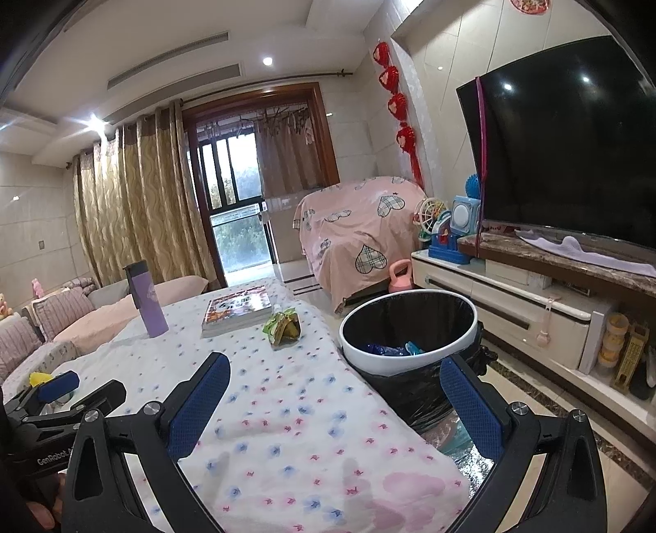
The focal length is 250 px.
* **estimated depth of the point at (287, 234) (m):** 3.70
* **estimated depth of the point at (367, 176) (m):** 2.46
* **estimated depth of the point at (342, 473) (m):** 0.17
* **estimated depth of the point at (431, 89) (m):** 1.25
